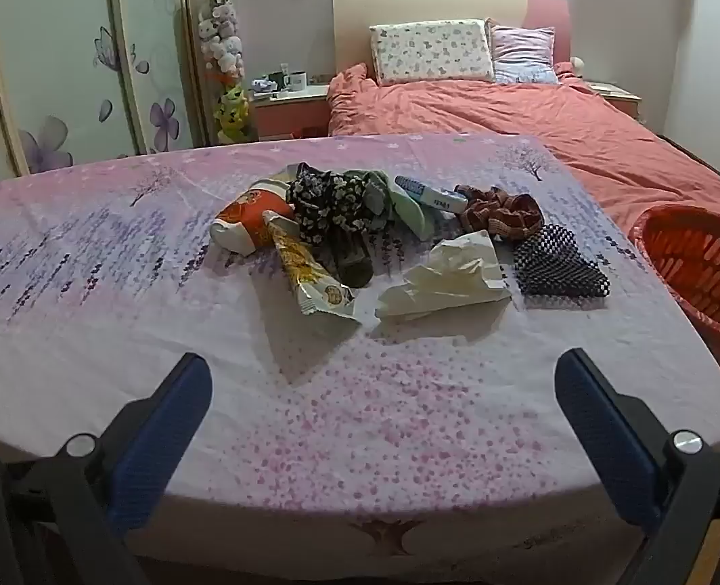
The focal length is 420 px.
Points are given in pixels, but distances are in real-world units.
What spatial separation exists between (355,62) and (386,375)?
2222 mm

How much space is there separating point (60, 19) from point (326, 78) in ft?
5.274

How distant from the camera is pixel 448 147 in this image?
59.2 cm

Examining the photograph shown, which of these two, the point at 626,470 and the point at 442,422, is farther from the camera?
the point at 442,422

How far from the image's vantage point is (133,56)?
1.388 m

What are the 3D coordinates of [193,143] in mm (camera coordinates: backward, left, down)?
(-2183, 989, -839)

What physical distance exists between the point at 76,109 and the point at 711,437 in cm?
169.1

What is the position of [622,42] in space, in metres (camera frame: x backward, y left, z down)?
(-2.067, -1.824, -1.682)

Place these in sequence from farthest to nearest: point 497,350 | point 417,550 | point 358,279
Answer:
point 358,279 → point 497,350 → point 417,550

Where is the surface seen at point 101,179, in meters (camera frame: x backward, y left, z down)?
(-0.594, 0.446, -0.177)

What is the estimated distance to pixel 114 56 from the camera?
1.278 meters

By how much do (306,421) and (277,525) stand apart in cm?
7.1

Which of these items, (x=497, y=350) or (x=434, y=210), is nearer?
(x=497, y=350)

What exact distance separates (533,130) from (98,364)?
157.4cm

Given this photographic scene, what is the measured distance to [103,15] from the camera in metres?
1.133

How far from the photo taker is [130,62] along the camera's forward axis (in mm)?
1359

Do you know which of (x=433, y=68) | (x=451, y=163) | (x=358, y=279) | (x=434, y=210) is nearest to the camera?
(x=358, y=279)

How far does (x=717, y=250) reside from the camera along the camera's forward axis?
1.436 ft

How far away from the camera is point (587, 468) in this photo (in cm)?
20.8

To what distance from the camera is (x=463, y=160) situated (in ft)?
1.817

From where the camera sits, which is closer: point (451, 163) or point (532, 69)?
point (451, 163)

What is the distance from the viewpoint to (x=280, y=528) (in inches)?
8.43

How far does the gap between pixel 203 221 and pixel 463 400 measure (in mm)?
352
